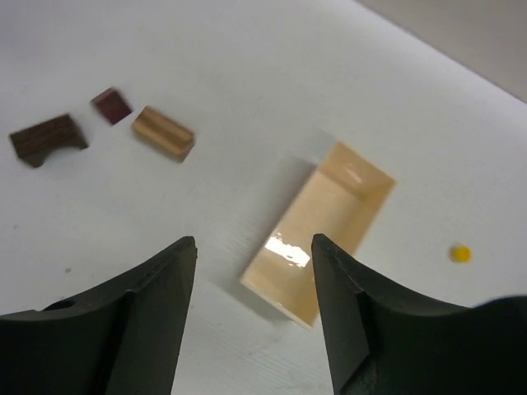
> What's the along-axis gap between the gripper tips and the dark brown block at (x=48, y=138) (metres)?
about 0.17 metres
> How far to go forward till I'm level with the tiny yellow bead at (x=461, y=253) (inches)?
about 4 inches
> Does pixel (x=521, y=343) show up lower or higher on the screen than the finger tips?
lower
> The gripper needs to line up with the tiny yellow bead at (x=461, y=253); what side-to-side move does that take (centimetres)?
23 centimetres to the right
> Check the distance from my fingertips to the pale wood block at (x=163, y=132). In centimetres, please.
about 23 centimetres
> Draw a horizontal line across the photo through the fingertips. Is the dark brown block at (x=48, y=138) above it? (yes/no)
yes
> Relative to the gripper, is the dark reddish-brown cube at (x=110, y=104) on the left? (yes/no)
yes
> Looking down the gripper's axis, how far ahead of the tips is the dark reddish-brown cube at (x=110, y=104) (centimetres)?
about 23 centimetres
